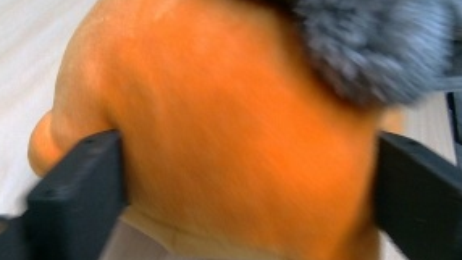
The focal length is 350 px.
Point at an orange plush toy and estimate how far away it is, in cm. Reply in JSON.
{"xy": [188, 75], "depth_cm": 8.1}
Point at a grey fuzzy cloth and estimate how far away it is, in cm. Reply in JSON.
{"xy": [424, 8], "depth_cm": 8.5}
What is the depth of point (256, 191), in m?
0.078
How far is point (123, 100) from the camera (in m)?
0.088
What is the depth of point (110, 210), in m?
0.085
